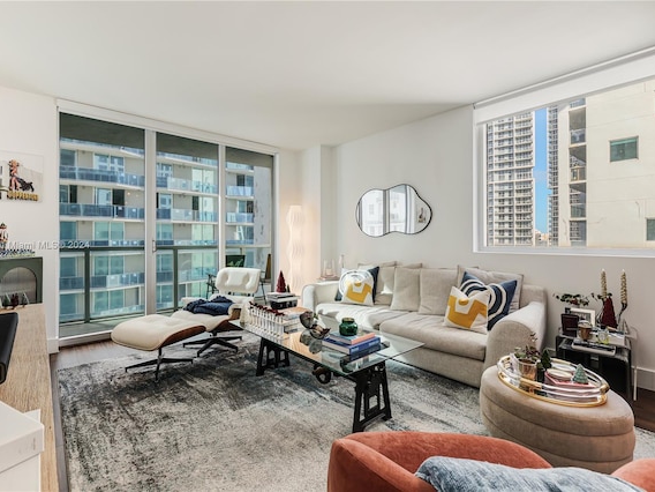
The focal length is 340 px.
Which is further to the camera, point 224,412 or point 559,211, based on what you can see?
point 559,211

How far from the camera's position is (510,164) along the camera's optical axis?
143 inches

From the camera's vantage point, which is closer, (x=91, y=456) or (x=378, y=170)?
(x=91, y=456)

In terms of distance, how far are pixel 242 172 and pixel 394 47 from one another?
312 cm

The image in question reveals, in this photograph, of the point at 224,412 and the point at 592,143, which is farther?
the point at 592,143

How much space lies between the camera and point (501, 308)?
2988 mm

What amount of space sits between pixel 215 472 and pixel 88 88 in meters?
3.50

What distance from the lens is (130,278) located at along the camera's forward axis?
13.3 ft

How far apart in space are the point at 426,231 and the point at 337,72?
2.09 meters

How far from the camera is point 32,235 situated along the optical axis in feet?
10.6

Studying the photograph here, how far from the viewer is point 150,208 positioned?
13.5 feet

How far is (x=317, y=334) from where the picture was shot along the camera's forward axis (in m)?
2.43

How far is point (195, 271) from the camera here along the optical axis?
4.64 metres

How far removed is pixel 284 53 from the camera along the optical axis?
2.65 metres

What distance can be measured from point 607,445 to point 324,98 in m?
3.35

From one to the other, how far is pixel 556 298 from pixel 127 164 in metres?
4.81

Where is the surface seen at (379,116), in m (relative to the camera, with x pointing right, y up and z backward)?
(0.61, 1.53, -4.03)

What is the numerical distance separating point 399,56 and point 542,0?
939 mm

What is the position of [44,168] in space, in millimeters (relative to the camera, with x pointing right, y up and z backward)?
(-2897, 796, -3321)

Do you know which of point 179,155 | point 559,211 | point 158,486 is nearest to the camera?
point 158,486

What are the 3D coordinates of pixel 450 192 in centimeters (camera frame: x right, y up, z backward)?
(138, 61, -391)

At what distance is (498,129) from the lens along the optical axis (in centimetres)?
370

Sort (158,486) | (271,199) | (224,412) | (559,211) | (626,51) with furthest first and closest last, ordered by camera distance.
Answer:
(271,199) > (559,211) > (626,51) > (224,412) > (158,486)
